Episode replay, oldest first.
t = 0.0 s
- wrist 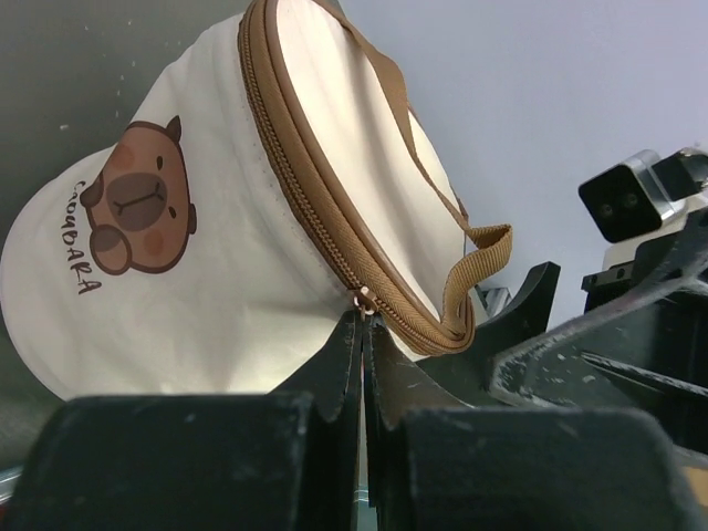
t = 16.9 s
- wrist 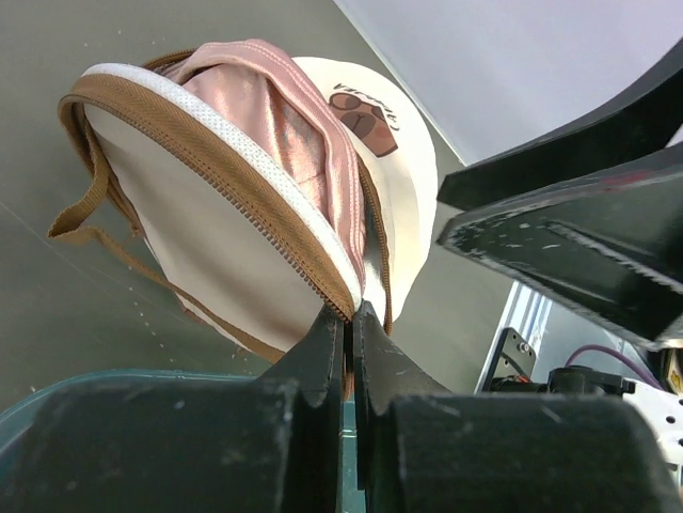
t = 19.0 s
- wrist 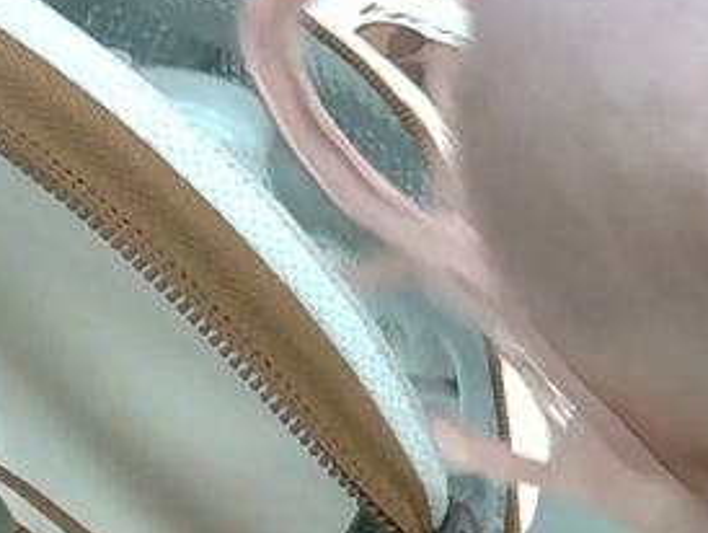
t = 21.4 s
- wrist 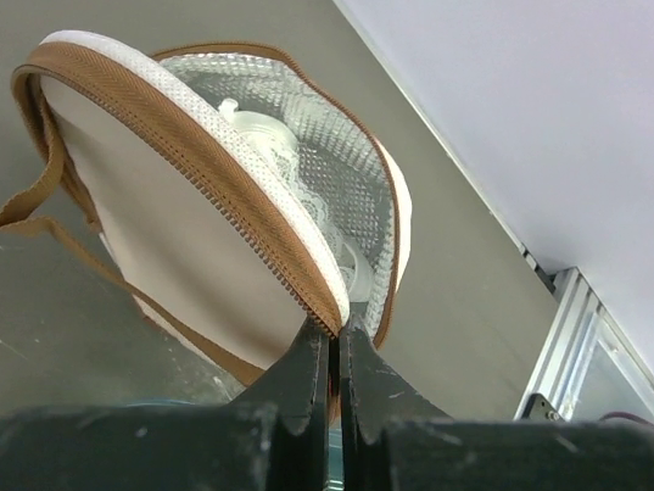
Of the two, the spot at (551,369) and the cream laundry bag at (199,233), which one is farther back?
The spot at (551,369).
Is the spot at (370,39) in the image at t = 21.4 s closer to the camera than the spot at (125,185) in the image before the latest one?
No.
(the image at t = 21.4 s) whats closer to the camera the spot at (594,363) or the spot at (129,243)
The spot at (129,243).
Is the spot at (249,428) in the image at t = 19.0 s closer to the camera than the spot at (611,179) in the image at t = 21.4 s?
Yes.
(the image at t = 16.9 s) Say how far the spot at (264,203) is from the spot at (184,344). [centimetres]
Around 25.5cm.
